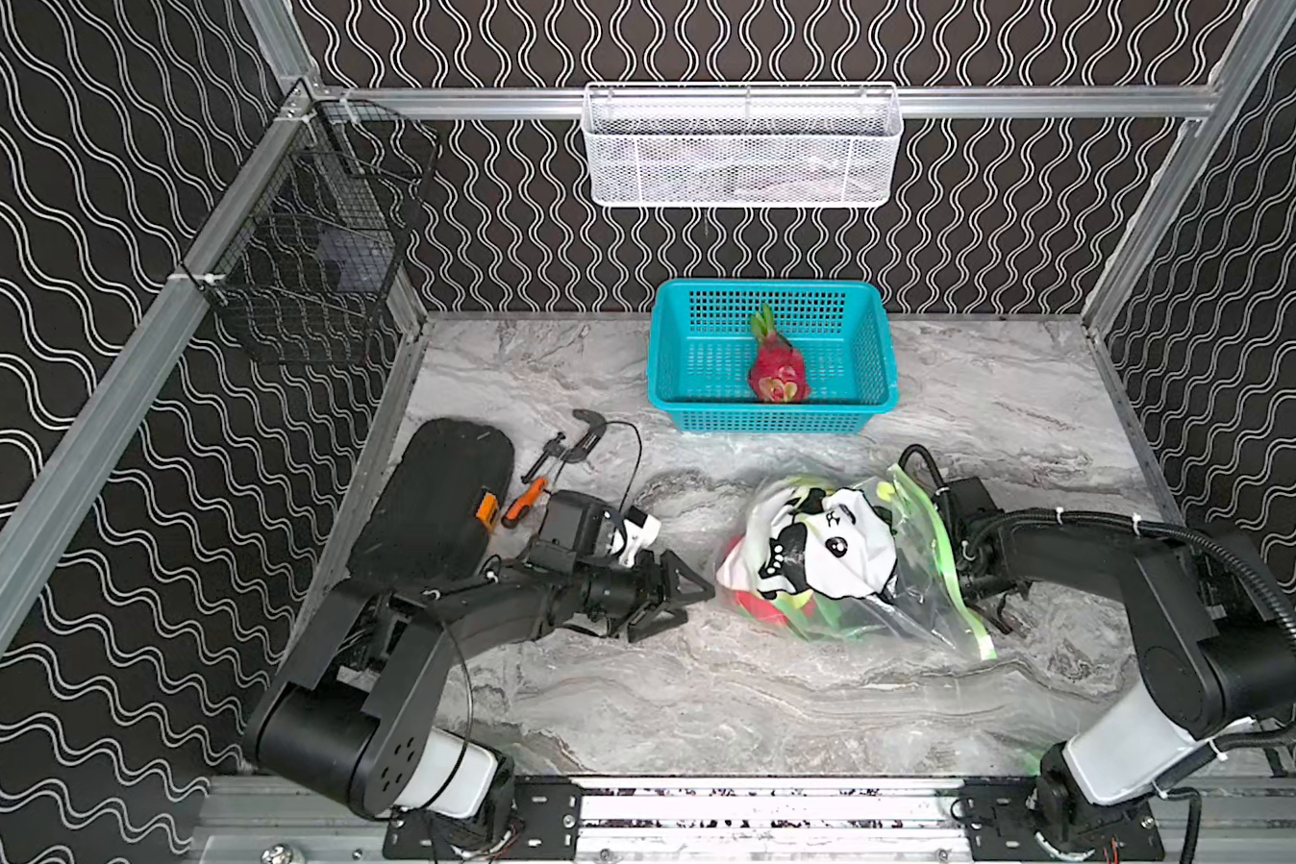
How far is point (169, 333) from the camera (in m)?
0.67
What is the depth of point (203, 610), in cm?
76.9
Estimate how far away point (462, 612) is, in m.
0.53
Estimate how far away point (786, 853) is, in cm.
75.4
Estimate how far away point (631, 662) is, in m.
0.87
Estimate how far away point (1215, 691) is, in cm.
46.3
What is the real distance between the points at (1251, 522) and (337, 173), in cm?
128.0
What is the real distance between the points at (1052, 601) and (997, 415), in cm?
29.7
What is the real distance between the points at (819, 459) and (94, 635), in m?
0.83
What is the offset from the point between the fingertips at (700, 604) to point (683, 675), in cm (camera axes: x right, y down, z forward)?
-2.1, 8.4, -0.5
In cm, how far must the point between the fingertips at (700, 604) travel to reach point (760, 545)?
10.6
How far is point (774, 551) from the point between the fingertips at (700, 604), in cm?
13.1
